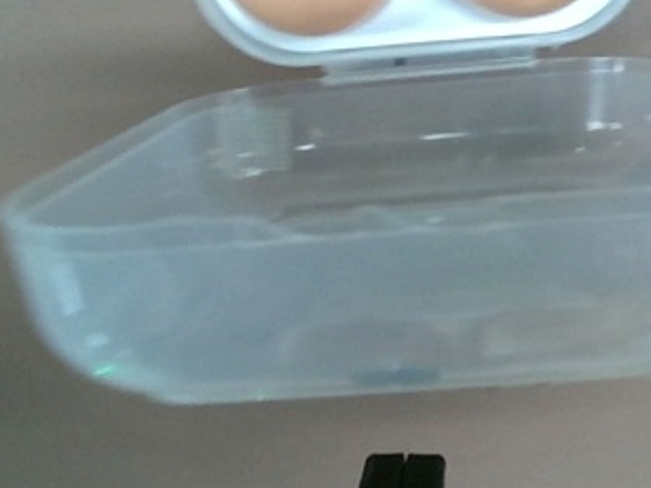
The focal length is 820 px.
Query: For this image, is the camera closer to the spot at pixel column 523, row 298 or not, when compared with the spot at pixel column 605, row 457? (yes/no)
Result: Yes.
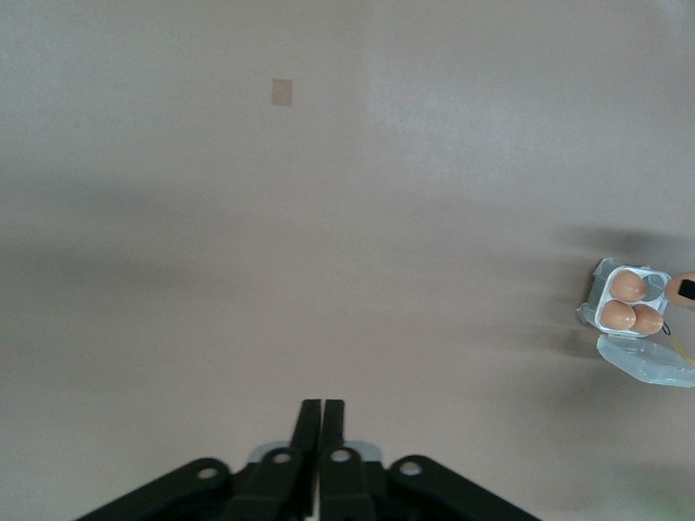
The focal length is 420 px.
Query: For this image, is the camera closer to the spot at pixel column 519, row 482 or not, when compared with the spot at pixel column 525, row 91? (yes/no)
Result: No.
